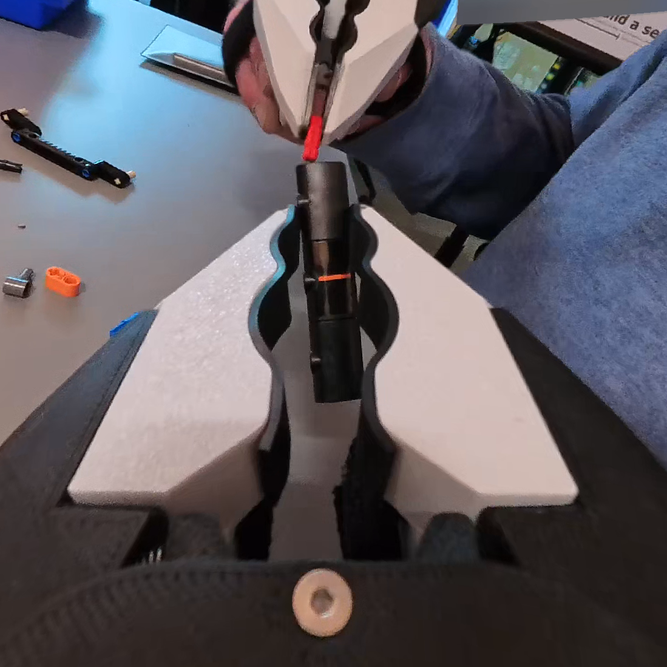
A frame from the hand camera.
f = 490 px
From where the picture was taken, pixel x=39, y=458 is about 7 centimetres away.
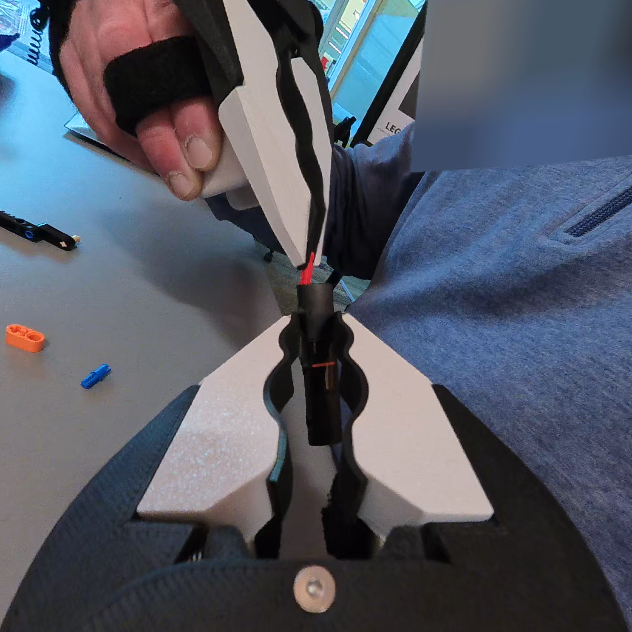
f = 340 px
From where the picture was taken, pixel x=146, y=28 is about 15 centimetres away.
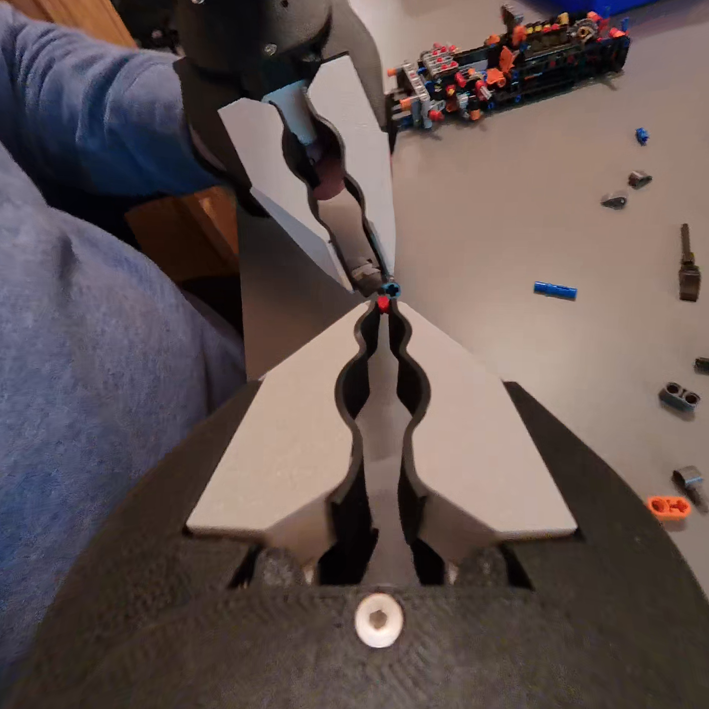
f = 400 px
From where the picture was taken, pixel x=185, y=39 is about 19 centimetres away.
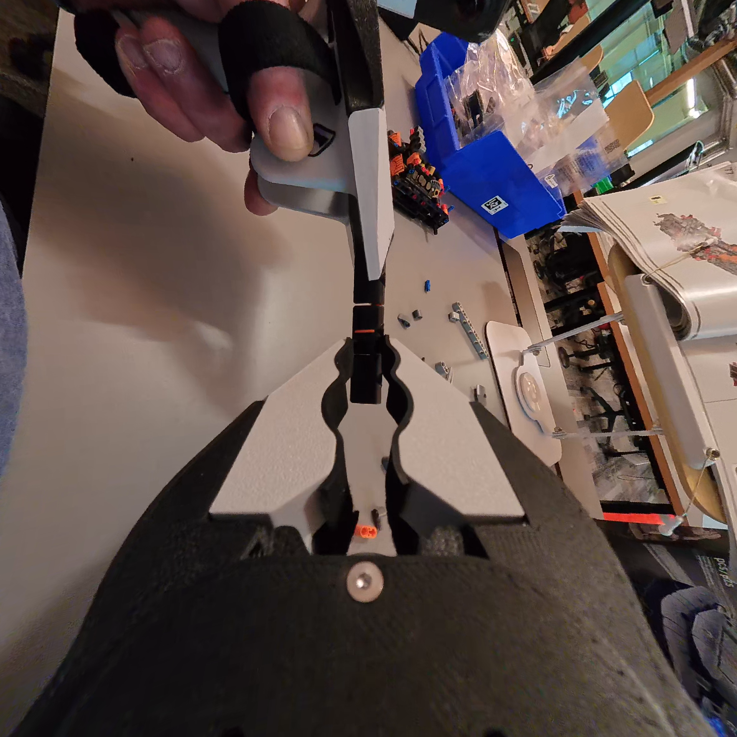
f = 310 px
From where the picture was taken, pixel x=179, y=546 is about 6 centimetres away.
